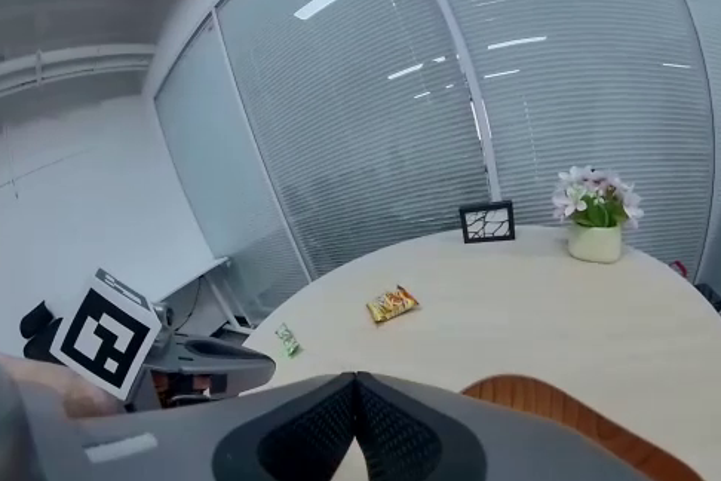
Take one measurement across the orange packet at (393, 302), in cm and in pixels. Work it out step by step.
True size: about 9.0 cm
Edge pixels: (369, 314), (410, 295)
Size in pixels = sqrt((410 - 369)^2 + (314 - 295)^2) = 45 px
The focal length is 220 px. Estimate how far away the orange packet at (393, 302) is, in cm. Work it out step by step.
Distance from the camera = focal length * true size / size in pixels = 220 * 9.0 / 45 = 44.0 cm
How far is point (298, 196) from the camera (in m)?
1.160
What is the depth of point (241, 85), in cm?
95.9
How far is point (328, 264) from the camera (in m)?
1.294
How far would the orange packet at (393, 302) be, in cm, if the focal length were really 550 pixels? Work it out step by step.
Distance from the camera = focal length * true size / size in pixels = 550 * 9.0 / 45 = 110.0 cm
